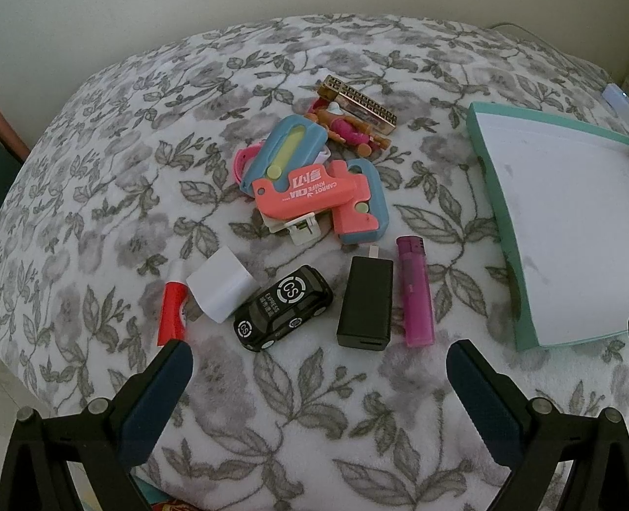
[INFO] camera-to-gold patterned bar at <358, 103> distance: 250 mm
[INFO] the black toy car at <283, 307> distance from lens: 189 mm
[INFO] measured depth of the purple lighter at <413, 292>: 198 mm
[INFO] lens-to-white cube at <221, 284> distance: 199 mm
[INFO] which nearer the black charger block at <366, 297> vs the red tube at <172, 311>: the black charger block
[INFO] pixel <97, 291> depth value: 246 mm
